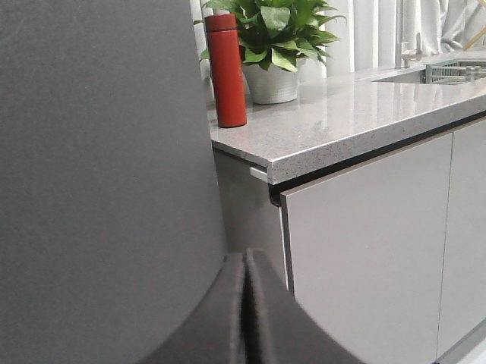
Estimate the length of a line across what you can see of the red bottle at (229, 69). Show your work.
Real size ≈ 7.1 cm
Endpoints: (211, 72), (240, 68)
Size in the image = √((240 - 211)² + (72 - 68)²) = 29 px
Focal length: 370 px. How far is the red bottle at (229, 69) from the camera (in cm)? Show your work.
Depth = focal length × real size / size in the image = 370 × 7.1 / 29 = 90.6 cm
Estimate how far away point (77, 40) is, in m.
0.436
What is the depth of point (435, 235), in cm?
102.9
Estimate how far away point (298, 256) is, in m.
0.766
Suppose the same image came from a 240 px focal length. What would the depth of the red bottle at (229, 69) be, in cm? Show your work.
Depth = focal length × real size / size in the image = 240 × 7.1 / 29 = 58.8 cm
